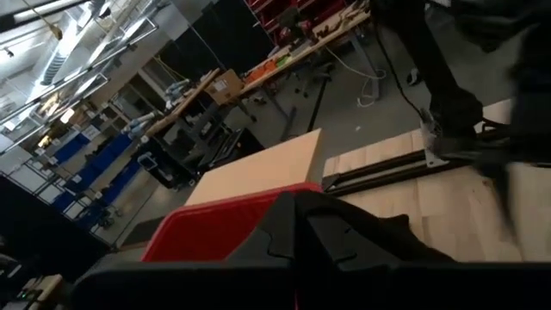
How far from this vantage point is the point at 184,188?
13.134ft

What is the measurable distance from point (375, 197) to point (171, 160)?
11.235 feet

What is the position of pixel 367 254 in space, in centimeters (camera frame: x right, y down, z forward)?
(2.0, 2.1, 6.1)

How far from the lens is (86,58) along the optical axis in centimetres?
506.9

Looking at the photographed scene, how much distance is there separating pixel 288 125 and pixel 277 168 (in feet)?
8.27

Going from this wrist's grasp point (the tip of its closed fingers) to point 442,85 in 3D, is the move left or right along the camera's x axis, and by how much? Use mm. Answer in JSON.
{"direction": "right", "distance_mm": 301}

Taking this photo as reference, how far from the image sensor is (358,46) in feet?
9.23

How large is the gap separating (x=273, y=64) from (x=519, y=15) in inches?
109.27

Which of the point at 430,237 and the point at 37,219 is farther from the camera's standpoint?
the point at 37,219

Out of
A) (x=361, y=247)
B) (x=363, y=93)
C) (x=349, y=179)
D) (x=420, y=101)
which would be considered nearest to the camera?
(x=361, y=247)

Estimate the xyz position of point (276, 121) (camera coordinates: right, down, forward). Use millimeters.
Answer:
(-9, -491, 3823)

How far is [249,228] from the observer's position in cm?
66.9

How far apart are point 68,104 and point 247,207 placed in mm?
6018

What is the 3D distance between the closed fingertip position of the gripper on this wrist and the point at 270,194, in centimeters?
47.4

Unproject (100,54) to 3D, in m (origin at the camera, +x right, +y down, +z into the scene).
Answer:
(-3.252, -1.892, 5.065)

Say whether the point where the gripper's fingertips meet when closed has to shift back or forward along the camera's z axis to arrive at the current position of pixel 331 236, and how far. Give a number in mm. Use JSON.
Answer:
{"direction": "back", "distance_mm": 39}

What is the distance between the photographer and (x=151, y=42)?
15.923 ft

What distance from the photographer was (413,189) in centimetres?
65.9

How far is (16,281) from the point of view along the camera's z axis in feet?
6.98

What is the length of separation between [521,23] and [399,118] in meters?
2.19

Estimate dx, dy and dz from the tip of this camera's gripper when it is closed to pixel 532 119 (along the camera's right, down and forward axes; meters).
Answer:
(0.233, -0.056, 0.153)

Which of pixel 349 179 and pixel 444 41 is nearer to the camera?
pixel 349 179

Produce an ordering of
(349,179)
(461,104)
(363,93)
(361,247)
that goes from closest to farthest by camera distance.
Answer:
(361,247), (461,104), (349,179), (363,93)

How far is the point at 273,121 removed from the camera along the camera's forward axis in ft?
12.83

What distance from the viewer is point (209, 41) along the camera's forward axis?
14.203 feet

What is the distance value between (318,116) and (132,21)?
12.813ft
